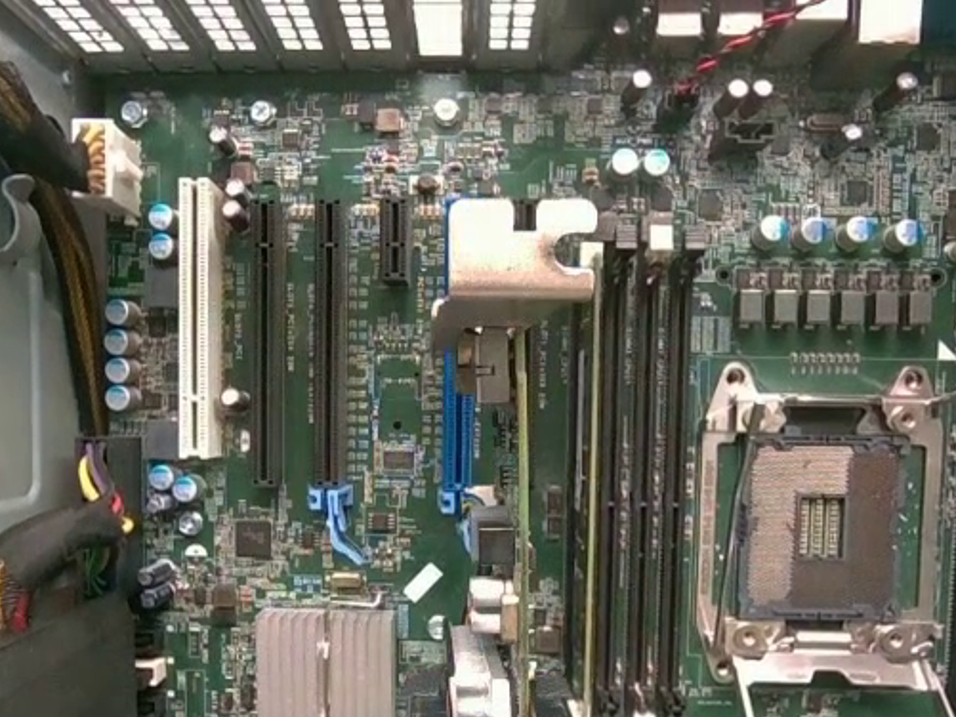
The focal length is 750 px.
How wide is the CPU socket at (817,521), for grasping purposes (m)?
approx. 0.078 metres

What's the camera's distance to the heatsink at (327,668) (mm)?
approx. 243 millimetres

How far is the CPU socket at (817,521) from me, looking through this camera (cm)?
approx. 23.8 centimetres

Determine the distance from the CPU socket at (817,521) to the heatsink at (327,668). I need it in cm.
approx. 16.4 centimetres

